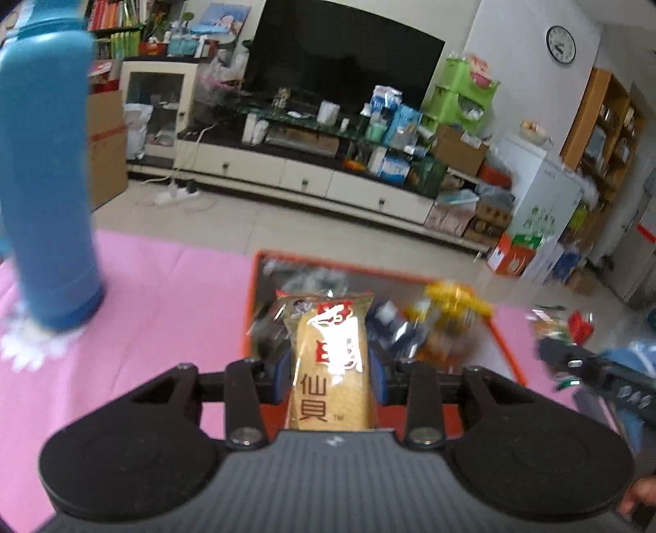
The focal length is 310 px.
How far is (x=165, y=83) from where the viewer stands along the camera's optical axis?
119.9 centimetres

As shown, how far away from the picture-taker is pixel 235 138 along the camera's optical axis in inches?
54.26

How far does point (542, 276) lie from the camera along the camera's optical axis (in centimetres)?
185.2

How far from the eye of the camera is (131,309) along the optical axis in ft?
1.028

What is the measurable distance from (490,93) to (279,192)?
145.6 cm

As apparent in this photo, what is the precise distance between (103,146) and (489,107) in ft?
7.802

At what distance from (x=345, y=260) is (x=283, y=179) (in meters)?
0.513

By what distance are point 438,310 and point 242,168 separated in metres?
1.320

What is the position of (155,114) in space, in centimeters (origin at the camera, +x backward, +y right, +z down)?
(-128.4, -99.7, -86.0)

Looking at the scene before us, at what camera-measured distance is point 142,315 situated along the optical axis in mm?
313

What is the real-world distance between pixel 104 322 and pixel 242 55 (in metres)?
1.729

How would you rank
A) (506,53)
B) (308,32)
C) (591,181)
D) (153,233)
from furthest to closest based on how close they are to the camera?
(591,181), (506,53), (308,32), (153,233)

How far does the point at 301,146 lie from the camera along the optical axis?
143.2cm

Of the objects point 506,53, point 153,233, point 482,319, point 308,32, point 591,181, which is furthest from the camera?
point 591,181

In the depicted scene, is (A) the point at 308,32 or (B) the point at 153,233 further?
(A) the point at 308,32

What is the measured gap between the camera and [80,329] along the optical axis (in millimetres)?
258

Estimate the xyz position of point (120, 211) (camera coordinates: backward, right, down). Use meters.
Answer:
(-1.098, -0.973, -0.271)

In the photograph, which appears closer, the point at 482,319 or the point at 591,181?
the point at 482,319

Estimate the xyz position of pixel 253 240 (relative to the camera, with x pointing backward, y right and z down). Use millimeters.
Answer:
(-1248, -352, -135)

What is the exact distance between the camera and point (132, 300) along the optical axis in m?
0.324

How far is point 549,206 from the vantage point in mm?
1625

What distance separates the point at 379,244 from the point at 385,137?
1.862 ft
